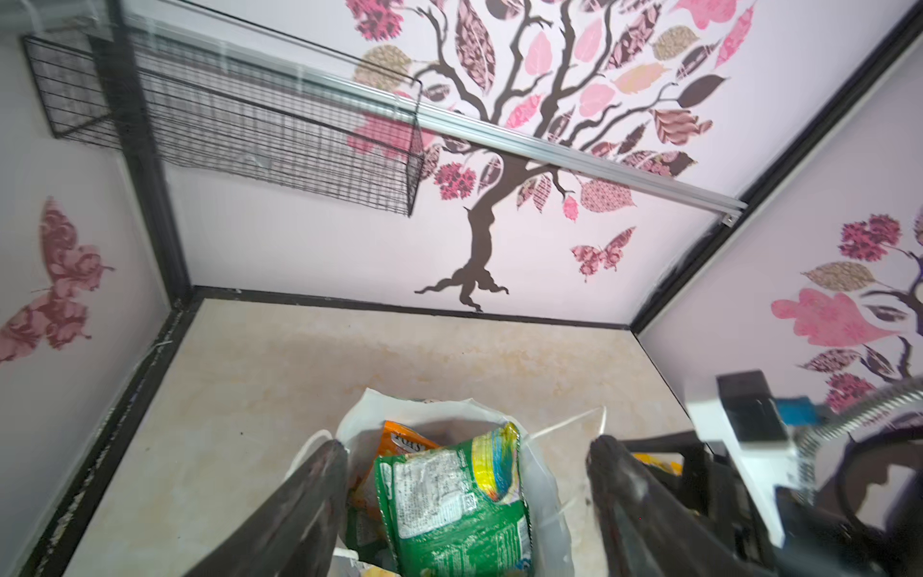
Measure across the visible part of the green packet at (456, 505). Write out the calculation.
Real size ~ 13.6 cm
Endpoints: (382, 515), (522, 498)
Apparent size = sqrt((522 - 382)**2 + (515 - 498)**2) = 141 px
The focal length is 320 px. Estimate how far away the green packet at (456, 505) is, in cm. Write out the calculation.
Distance from the camera = focal length * real size / apparent size = 320 * 13.6 / 141 = 30.9 cm
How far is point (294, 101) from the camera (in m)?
0.475
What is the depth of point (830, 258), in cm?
66.2
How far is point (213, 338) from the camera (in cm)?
57.3
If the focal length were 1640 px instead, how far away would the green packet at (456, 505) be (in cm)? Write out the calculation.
Distance from the camera = focal length * real size / apparent size = 1640 * 13.6 / 141 = 158.2 cm
